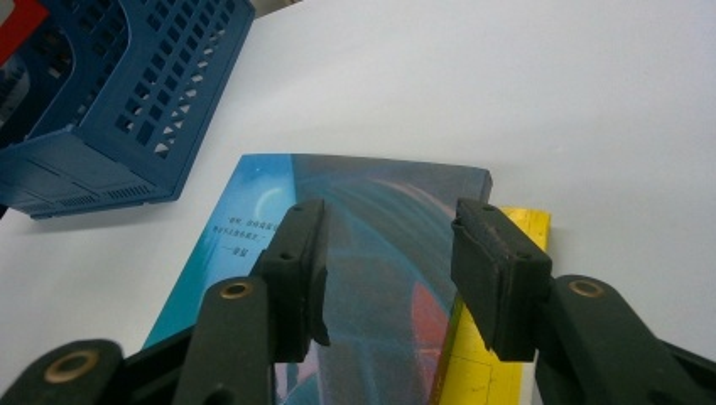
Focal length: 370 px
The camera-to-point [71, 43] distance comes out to 32.8 centimeters.
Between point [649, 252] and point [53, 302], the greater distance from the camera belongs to point [53, 302].
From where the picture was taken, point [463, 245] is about 9.3 centimeters away.
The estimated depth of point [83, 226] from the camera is 36.7 centimeters.
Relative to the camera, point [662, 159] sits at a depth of 16.8 centimeters.
